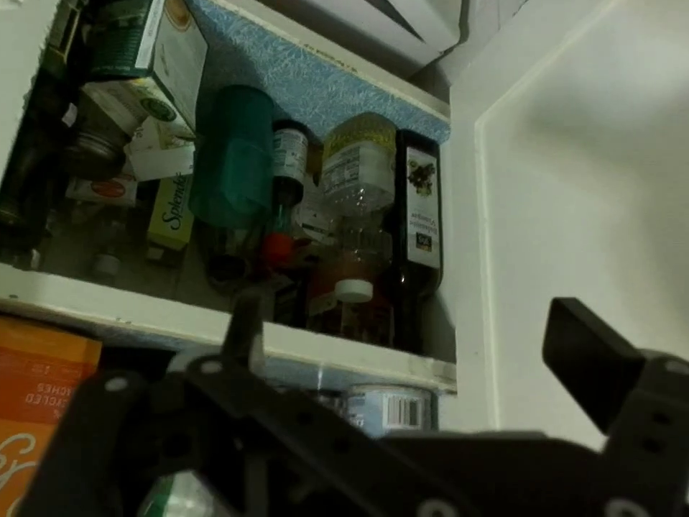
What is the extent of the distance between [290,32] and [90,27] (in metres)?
0.179

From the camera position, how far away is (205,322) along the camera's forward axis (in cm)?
37.7

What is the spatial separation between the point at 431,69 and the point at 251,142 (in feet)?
0.924

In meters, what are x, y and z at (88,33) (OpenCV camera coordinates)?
(-0.214, -0.188, 0.426)

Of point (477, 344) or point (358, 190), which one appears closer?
point (477, 344)

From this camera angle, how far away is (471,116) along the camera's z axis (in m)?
0.541

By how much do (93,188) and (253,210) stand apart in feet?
0.544

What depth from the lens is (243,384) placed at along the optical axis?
0.353 feet

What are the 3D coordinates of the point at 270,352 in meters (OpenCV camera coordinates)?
(-0.059, 0.075, 0.415)

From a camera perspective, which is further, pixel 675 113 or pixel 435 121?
pixel 435 121

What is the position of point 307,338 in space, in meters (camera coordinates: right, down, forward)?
(-0.031, 0.066, 0.432)

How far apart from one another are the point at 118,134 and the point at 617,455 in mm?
471

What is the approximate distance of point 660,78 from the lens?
0.358 m

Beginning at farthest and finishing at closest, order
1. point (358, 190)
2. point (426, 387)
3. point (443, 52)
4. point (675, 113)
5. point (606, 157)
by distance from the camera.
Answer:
point (443, 52) → point (358, 190) → point (426, 387) → point (606, 157) → point (675, 113)

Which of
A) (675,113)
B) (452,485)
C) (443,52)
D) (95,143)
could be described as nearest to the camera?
(452,485)

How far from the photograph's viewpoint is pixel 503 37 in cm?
51.3

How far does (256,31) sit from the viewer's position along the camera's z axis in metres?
0.496

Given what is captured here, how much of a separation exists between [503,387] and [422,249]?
0.183 m

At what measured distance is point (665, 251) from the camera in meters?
0.335

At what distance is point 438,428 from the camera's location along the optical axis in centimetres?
53.6

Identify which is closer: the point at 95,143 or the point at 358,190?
the point at 95,143

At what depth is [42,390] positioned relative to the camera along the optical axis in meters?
0.336

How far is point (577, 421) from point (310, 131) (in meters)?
0.424
